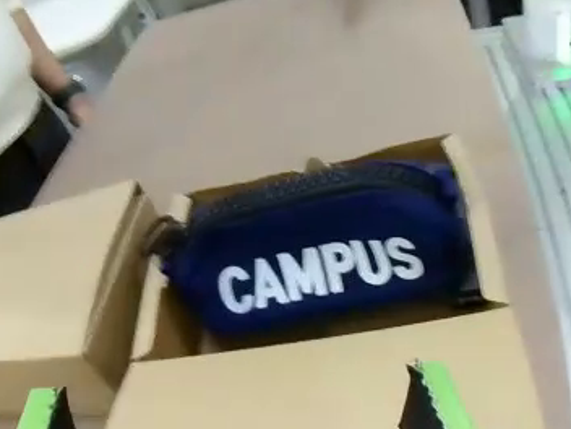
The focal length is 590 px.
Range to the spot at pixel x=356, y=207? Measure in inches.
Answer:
The depth of the spot at pixel x=356, y=207 is 15.4 inches.
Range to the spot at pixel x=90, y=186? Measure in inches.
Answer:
The depth of the spot at pixel x=90, y=186 is 28.8 inches.
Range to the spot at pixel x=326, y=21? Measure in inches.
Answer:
The depth of the spot at pixel x=326, y=21 is 35.1 inches.
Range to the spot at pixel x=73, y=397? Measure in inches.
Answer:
The depth of the spot at pixel x=73, y=397 is 16.8 inches.
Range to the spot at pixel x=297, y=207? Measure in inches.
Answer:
The depth of the spot at pixel x=297, y=207 is 15.9 inches.
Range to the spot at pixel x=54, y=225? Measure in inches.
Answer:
The depth of the spot at pixel x=54, y=225 is 19.7 inches.
